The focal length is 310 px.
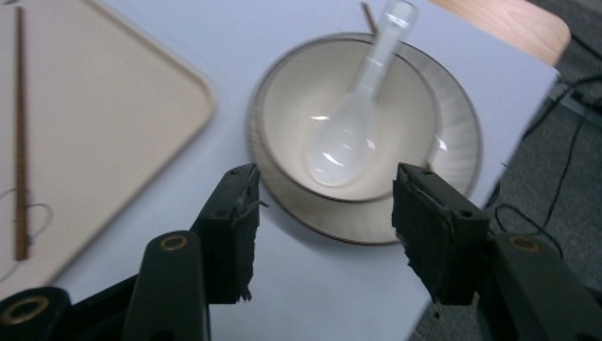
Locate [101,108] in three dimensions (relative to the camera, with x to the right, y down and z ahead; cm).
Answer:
(-17.7, -5.5, 27.3)

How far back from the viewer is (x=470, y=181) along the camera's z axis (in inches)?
9.06

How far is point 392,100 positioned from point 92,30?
29.3cm

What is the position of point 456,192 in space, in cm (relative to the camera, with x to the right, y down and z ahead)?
(4.1, 0.6, 8.1)

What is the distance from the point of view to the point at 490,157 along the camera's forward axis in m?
0.271

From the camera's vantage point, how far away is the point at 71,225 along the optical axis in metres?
0.239

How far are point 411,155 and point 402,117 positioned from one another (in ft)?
0.104

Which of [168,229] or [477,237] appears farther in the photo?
[168,229]

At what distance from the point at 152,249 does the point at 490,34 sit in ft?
1.218

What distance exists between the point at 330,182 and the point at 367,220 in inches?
1.61

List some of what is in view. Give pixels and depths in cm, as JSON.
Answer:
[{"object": "bowl", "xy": [290, 115], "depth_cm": 22.6}]

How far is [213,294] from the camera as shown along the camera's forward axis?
7.5 cm

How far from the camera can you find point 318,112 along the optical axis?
0.238m

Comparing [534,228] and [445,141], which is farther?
[534,228]

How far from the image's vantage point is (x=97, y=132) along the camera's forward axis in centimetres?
26.5

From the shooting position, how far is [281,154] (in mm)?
211

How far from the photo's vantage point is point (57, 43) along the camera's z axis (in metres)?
0.294
